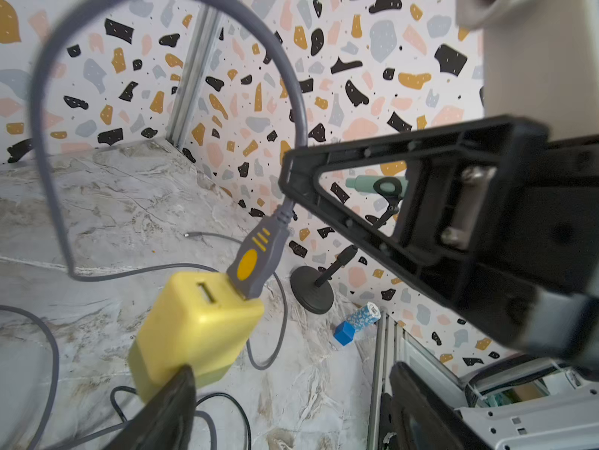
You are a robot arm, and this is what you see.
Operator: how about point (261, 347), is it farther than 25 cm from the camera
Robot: yep
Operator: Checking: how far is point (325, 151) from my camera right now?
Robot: about 9.5 cm
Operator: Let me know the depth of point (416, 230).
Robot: about 11.0 cm
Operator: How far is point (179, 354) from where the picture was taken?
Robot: about 8.3 cm
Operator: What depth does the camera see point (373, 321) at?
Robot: about 55.3 cm
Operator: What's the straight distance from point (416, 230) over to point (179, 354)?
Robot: about 10.2 cm
